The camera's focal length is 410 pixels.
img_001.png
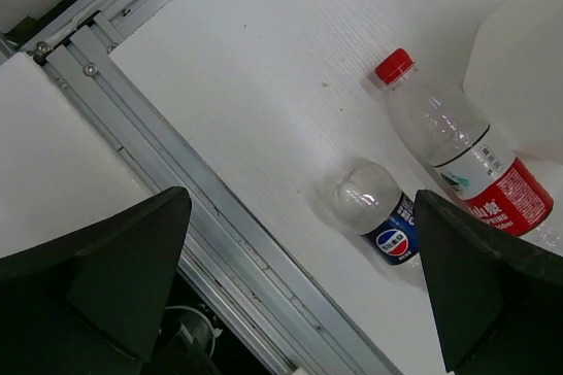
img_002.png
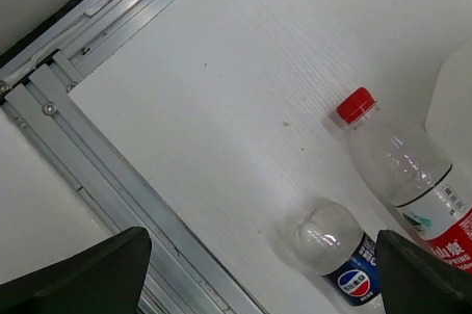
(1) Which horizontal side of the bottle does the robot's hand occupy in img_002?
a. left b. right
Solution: a.
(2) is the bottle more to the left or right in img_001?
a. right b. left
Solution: a.
